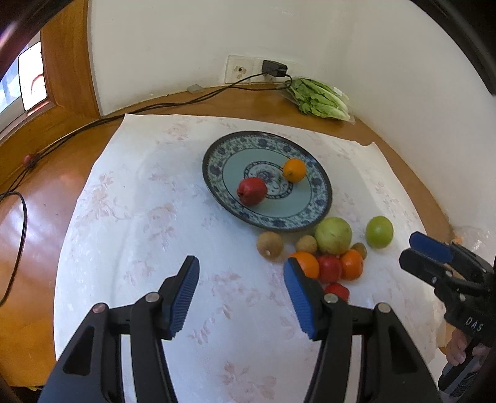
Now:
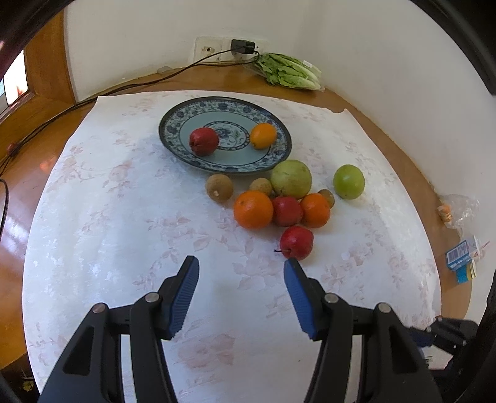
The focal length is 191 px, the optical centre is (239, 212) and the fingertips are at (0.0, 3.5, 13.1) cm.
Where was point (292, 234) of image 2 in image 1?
[333, 289]
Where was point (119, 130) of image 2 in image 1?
[154, 162]
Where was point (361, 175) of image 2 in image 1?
[391, 226]
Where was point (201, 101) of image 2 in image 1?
[242, 136]
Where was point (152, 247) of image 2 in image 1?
[205, 303]
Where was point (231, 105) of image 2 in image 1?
[271, 142]
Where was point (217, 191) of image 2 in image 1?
[269, 250]
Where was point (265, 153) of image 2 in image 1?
[307, 202]
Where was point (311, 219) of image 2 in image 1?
[348, 274]
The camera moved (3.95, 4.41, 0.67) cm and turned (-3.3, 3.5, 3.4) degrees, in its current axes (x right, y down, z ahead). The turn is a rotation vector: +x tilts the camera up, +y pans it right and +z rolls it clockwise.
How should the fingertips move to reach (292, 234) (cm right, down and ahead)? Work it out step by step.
Match in image 1: (333, 289)
Lens distortion: too large to triangulate
Depth ≈ 15.5 cm
Right of the camera ≈ 4.5 cm
Down from the camera ≈ 1.8 cm
From the fingertips = (right, down, depth) - fingertips = (4.5, 1.8, 15.5) - (0.0, 3.5, 13.1) = (4.5, -1.7, 2.4) cm
Between the fingers? no
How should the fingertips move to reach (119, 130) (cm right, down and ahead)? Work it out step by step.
Match in image 1: (154, 162)
Lens distortion: too large to triangulate
Depth ≈ 21.8 cm
Right of the camera ≈ -17.4 cm
Down from the camera ≈ -11.9 cm
From the fingertips = (right, down, depth) - fingertips = (-17.4, -11.9, 21.8) - (0.0, 3.5, 13.1) = (-17.4, -15.4, 8.7) cm
Between the fingers? no
